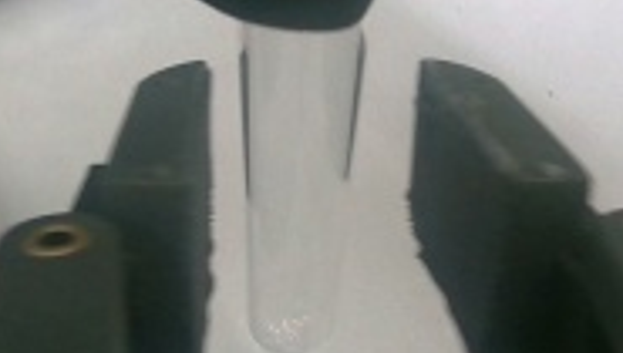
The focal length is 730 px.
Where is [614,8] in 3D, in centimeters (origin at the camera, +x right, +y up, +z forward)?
(10.2, 5.8, 25.2)

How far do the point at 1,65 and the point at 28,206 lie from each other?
68 millimetres

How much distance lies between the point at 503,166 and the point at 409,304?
118mm

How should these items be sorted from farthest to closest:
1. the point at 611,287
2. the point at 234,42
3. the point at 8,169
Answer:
the point at 234,42 → the point at 8,169 → the point at 611,287

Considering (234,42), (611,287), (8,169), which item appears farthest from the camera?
(234,42)

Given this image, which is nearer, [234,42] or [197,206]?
[197,206]

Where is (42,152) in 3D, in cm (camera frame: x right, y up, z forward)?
(-8.7, 0.8, 23.0)

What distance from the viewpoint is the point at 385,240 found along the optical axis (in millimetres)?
203

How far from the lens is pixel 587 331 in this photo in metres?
0.073

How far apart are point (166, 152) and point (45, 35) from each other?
0.204 m

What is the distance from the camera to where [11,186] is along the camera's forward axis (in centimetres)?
22.2

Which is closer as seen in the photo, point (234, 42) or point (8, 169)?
point (8, 169)

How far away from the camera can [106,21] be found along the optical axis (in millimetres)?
266

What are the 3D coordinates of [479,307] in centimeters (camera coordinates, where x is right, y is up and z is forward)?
(1.8, -1.4, 8.3)

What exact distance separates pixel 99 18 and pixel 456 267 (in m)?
0.215

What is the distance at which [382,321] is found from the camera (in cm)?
18.8

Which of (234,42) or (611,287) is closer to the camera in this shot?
(611,287)

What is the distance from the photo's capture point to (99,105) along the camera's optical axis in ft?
0.788

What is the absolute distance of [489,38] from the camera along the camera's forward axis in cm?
24.7

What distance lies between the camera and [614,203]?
20.5 centimetres

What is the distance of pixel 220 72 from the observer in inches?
9.65

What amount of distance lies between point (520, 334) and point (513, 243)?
0.011 m
